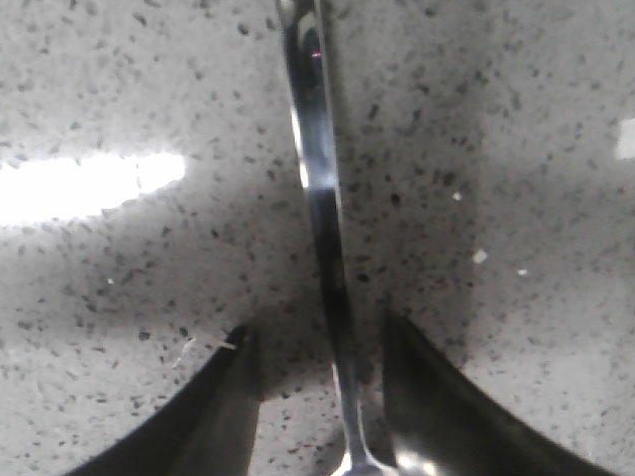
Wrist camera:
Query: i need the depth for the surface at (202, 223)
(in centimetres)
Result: 11.1
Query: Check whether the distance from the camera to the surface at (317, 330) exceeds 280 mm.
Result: no
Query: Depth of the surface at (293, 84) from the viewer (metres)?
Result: 0.101
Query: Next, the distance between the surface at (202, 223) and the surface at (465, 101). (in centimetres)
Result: 6.4
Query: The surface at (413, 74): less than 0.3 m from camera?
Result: yes
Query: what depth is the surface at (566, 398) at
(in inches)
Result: 5.8
